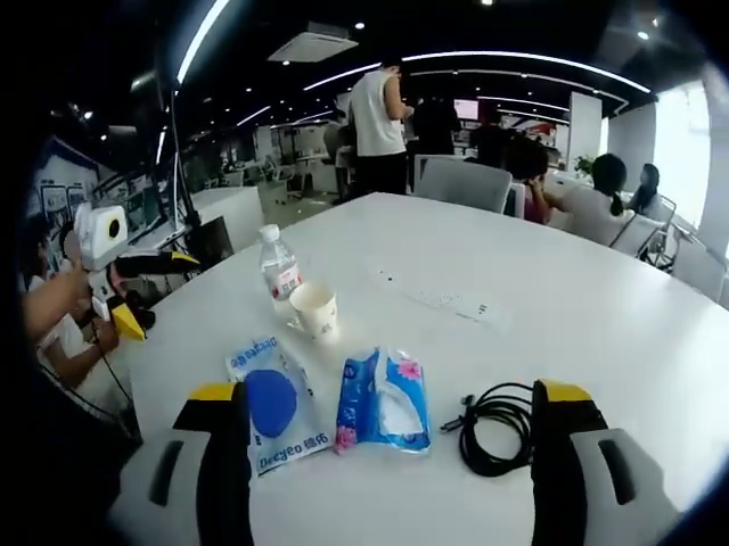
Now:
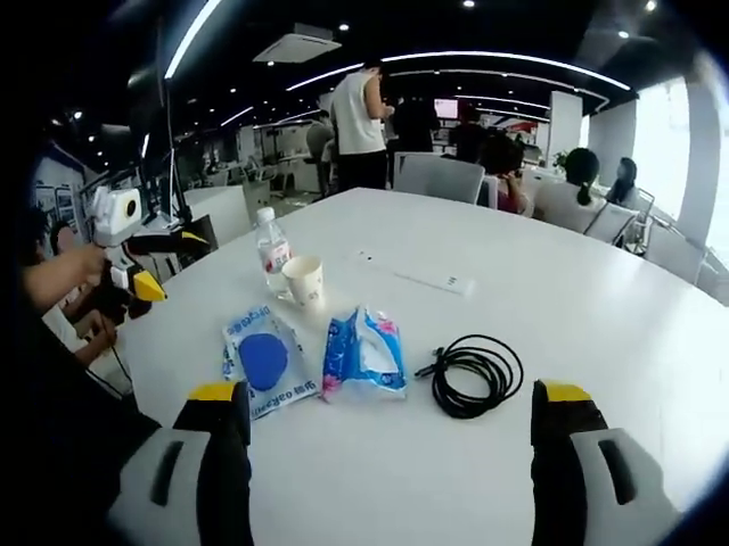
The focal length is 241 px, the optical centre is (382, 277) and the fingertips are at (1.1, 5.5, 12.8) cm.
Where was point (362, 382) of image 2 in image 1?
[381, 445]
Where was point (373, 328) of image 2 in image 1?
[394, 378]
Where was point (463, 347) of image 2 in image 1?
[496, 396]
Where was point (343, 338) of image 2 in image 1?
[359, 383]
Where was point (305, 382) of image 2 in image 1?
[317, 435]
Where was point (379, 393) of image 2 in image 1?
[400, 454]
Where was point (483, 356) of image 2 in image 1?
[517, 406]
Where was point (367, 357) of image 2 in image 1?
[387, 416]
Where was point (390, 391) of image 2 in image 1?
[412, 453]
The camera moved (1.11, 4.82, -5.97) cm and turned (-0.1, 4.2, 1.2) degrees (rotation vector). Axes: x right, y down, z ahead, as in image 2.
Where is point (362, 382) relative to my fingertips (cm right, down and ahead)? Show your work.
Match in image 1: (381, 445)
Lens distortion: too large to triangulate
Depth ≈ 26.1 cm
Right of the camera ≈ -2.4 cm
Down from the camera ≈ 12.3 cm
Offset = (right, down, depth) - fingertips = (-2.4, 12.3, 26.1) - (1.1, 5.5, 12.8) = (-3.5, 6.8, 13.3) cm
Between the fingers? no
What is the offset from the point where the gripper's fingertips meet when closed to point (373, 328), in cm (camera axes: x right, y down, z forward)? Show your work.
Match in image 1: (394, 378)
Lens distortion: too large to triangulate
Depth ≈ 33.2 cm
Right of the camera ≈ -1.4 cm
Down from the camera ≈ 7.1 cm
Offset = (right, down, depth) - fingertips = (-1.4, 7.1, 33.2) - (1.1, 5.5, 12.8) = (-2.5, 1.6, 20.4) cm
Between the fingers? no
